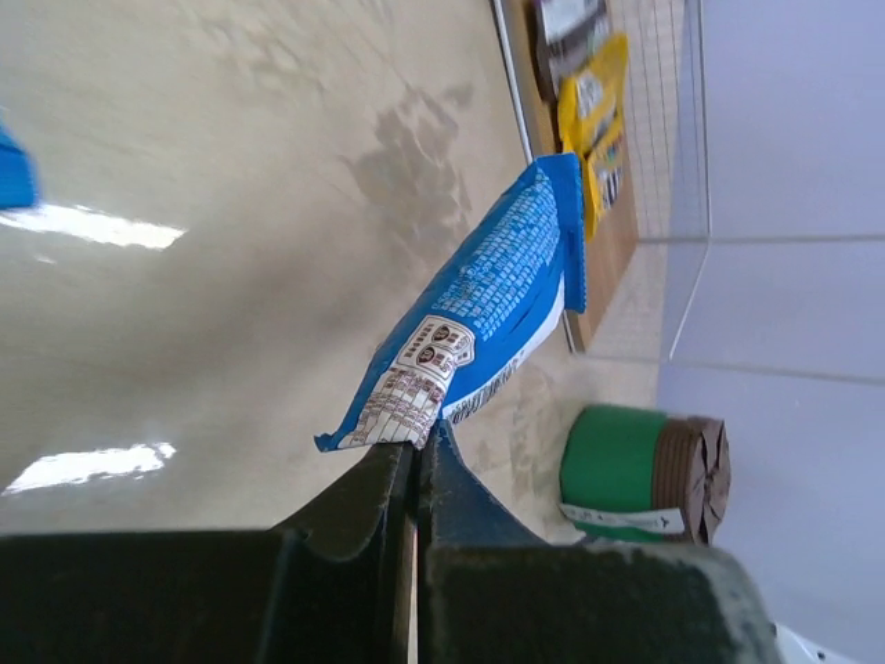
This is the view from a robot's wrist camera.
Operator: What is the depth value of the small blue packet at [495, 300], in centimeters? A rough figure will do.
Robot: About 15 cm.
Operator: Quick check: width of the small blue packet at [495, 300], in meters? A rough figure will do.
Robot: About 0.04 m.
